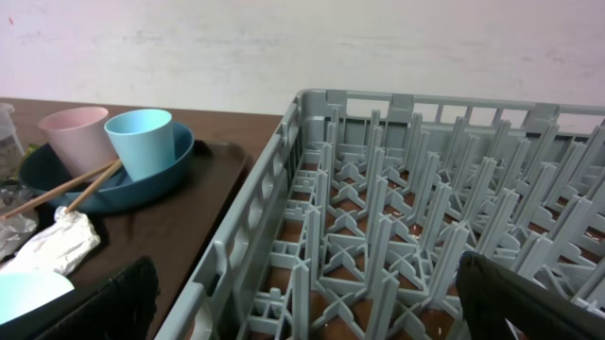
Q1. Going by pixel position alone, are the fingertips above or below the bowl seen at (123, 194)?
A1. below

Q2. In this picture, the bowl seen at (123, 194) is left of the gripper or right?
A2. left

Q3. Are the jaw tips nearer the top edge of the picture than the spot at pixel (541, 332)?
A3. yes

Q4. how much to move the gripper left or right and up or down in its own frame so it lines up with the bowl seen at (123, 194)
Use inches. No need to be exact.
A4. left: 8 inches; down: 4 inches

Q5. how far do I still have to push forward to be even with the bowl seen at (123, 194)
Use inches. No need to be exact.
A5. 9 inches

